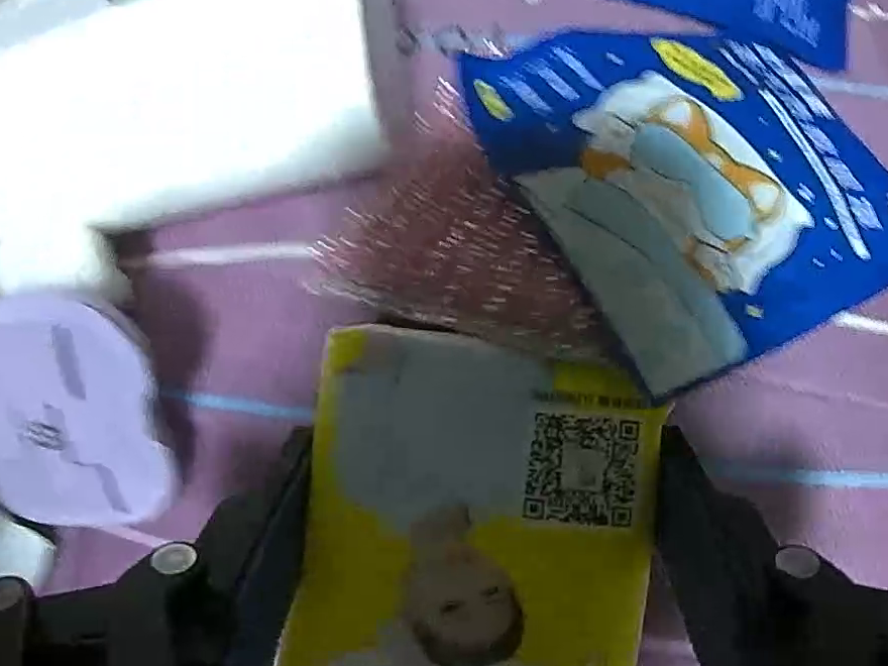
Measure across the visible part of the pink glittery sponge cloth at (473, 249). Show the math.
True size ≈ 4.2 cm
Opposite edges: (379, 309), (532, 213)
Size in pixels = √((532 - 379)² + (309 - 213)²) = 181 px
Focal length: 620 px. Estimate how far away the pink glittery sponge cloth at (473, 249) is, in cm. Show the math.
Distance = focal length · true size / size in pixels = 620 · 4.2 / 181 = 14.4 cm
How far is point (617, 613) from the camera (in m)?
0.097
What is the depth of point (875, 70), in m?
0.182
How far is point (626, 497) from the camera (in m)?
0.106
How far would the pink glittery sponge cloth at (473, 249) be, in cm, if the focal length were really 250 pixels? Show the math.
Distance = focal length · true size / size in pixels = 250 · 4.2 / 181 = 5.8 cm
